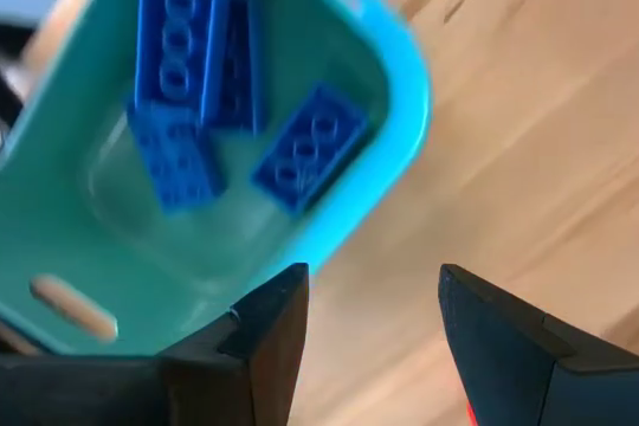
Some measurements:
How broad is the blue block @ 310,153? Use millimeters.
It's about 36 mm across.

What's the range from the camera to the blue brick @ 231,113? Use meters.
Depth: 0.19 m.

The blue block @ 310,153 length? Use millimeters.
I'd put the blue block @ 310,153 at 65 mm.

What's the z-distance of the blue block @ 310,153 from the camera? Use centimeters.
Roughly 20 cm from the viewpoint.

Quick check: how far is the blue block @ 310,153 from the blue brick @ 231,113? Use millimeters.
Close to 45 mm.

